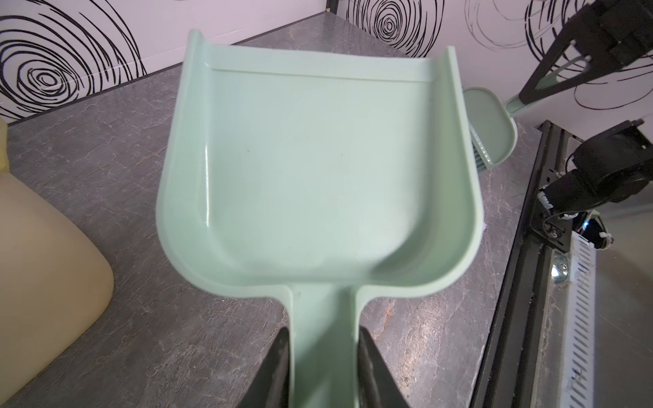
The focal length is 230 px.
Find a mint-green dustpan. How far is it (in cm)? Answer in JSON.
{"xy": [318, 201], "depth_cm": 12.3}
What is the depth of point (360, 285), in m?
0.09
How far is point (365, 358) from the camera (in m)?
0.07
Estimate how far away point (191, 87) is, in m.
0.12
